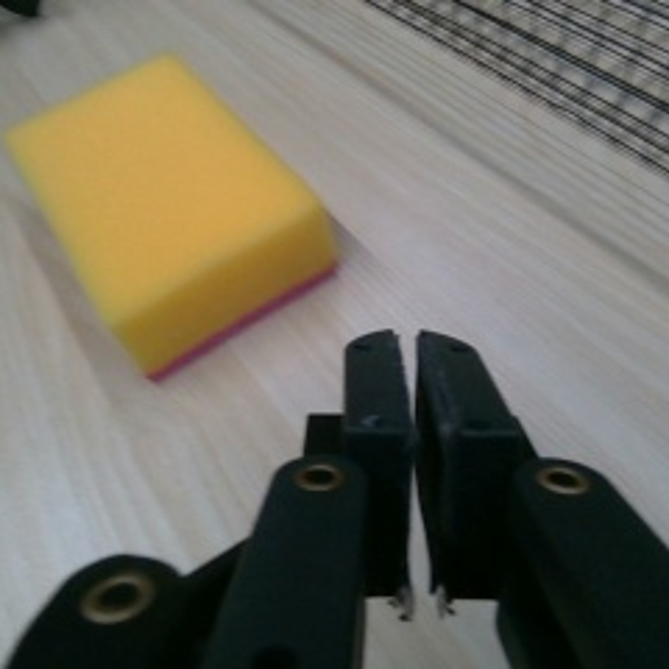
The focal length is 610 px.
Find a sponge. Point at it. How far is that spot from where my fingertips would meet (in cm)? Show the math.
Where the fingertips would meet: pixel (392, 380), depth ≈ 11.2 cm
Sponge: pixel (168, 204), depth ≈ 18.0 cm
Ahead = object depth - fingertip depth = 18.0 - 11.2 = 6.8 cm
Right of the fingertips ≈ -6.1 cm
Down from the fingertips ≈ -4.7 cm
Total distance = √(ahead² + right² + down²) = √(6.8² + (-6.1)² + (-4.7)²) = 10.3 cm
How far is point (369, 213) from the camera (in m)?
0.207
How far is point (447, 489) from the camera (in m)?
0.075
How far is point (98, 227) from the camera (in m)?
0.180
